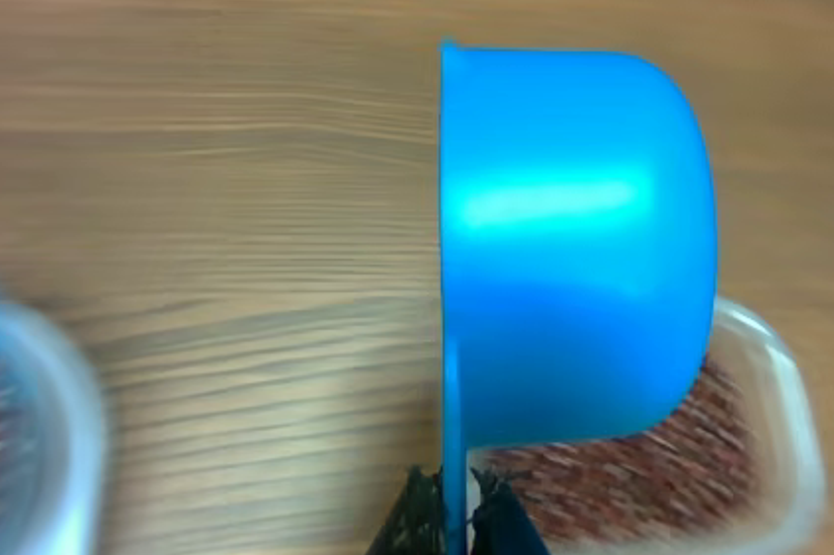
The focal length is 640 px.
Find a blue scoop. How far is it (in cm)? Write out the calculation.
Position in the image: (580, 220)
Edges: (443, 315), (709, 311)
Span in the image = √((709 - 443)² + (315 - 311)²) = 266 px
Real span ≈ 4.5 cm
Distance = focal length · real span / span in the image = 640 · 4.5 / 266 = 10.8 cm
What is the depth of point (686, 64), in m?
0.44
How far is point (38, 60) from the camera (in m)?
0.34
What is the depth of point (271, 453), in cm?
30.1
